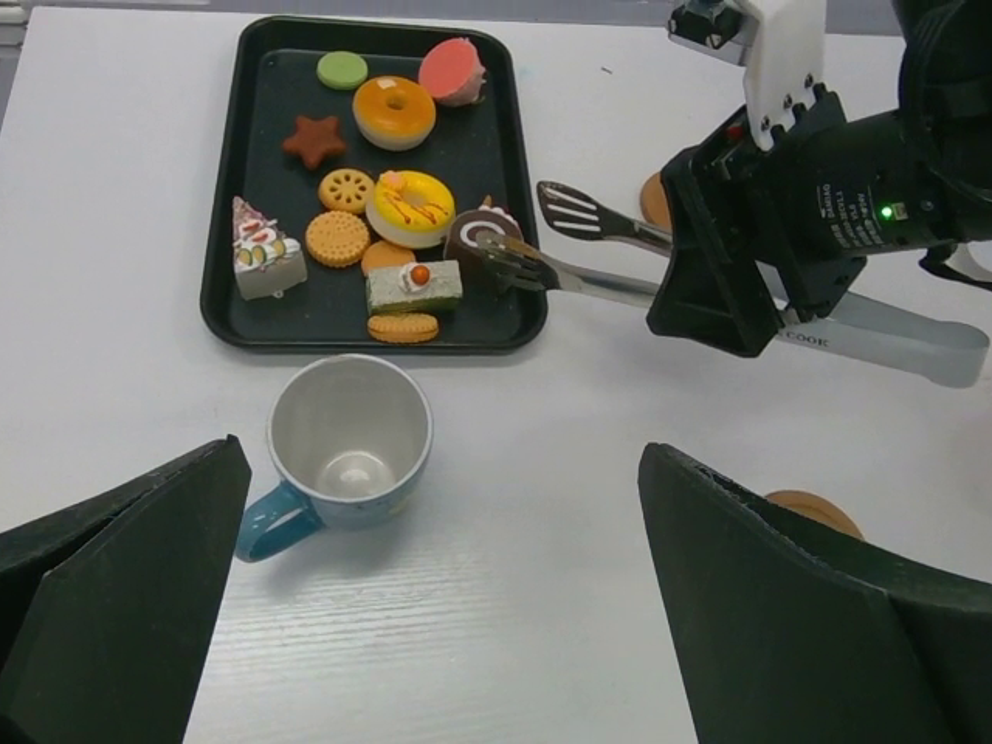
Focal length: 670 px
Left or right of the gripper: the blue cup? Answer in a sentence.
I'm going with left.
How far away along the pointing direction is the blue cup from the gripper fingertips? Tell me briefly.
Close to 15 cm.
